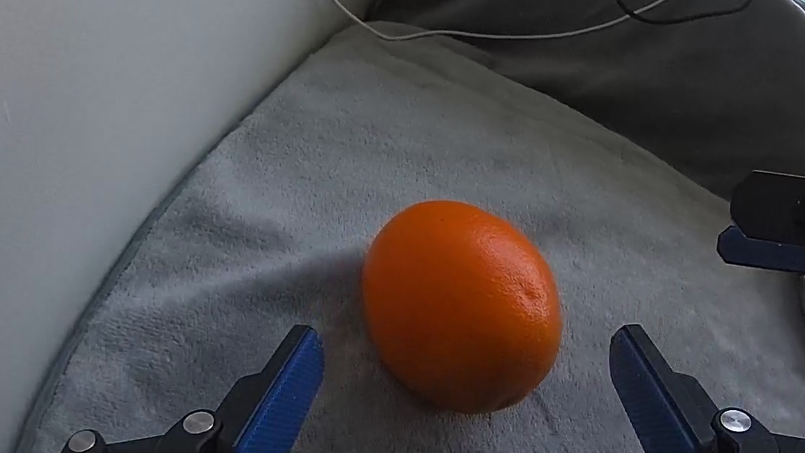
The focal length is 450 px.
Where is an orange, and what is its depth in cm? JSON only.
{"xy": [461, 304], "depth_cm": 13.9}
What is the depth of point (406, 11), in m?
0.37
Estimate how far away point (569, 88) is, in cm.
38.5
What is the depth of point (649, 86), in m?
0.38
